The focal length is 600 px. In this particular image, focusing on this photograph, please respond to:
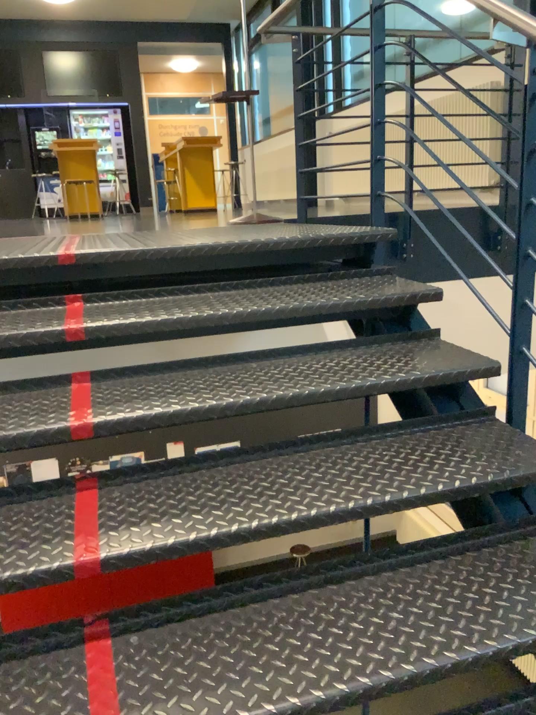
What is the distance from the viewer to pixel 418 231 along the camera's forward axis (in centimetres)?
340

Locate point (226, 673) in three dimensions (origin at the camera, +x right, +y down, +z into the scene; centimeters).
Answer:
(-7, 58, 107)

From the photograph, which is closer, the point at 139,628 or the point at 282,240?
the point at 139,628

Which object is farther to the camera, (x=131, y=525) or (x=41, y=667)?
(x=131, y=525)

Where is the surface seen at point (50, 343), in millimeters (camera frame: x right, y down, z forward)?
(-623, -18, 1718)

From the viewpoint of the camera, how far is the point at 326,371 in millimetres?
1648

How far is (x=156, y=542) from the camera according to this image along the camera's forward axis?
120cm

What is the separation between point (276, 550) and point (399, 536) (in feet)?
1.07

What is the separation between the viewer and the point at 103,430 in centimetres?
140

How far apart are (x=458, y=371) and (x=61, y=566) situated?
1129mm

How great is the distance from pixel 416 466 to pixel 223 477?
0.46 m

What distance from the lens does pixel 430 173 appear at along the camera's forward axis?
3309 mm

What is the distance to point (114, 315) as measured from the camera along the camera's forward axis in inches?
66.7

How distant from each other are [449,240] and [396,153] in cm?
58

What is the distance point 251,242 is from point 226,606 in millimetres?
1223

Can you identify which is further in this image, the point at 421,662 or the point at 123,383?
the point at 123,383

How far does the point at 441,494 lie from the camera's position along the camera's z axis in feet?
4.48

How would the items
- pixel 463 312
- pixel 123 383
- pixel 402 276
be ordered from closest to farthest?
1. pixel 123 383
2. pixel 402 276
3. pixel 463 312

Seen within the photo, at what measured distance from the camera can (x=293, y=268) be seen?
216 cm

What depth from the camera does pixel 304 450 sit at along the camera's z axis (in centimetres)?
154

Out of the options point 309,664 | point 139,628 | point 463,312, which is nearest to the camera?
point 309,664

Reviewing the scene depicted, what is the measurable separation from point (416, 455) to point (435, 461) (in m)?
0.05

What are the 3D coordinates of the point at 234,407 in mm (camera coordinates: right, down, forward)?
(-80, 145, 1488)
